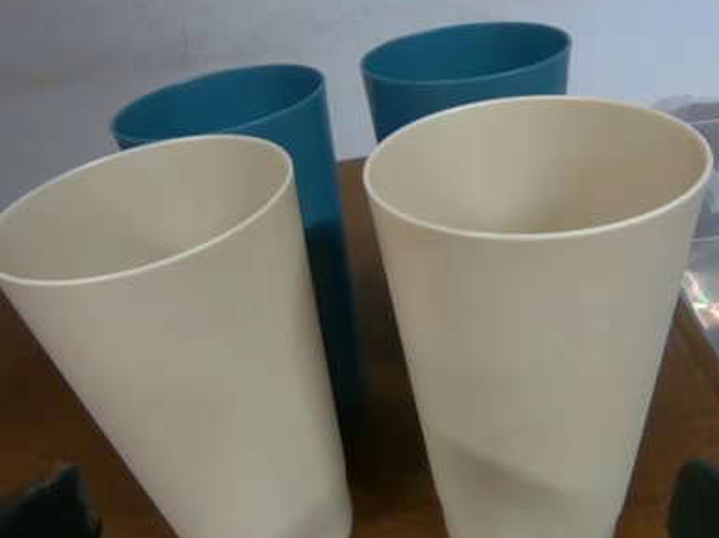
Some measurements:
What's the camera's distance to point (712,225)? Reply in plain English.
26 cm, roughly.

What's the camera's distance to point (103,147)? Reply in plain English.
59 cm, roughly.

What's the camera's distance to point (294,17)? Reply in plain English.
51 cm, roughly.

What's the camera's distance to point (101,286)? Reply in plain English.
14 cm, roughly.

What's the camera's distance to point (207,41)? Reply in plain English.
52 cm, roughly.

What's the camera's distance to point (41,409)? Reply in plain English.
37 cm, roughly.

